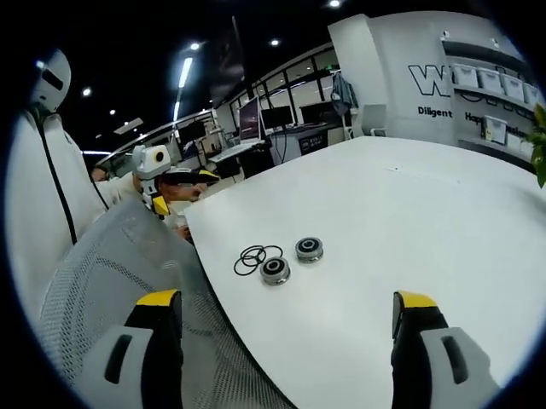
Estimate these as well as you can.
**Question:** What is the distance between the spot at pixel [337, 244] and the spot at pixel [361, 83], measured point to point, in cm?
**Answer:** Looks like 259.7 cm.

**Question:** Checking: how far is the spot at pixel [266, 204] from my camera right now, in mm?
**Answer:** Looks like 466 mm.

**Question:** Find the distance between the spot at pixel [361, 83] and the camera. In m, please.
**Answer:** The spot at pixel [361, 83] sits about 1.867 m away.

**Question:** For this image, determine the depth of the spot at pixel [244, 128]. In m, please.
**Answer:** Estimated at 1.001 m.

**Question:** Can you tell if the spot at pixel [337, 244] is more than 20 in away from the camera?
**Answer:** No

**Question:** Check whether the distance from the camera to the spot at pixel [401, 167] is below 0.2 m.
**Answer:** No

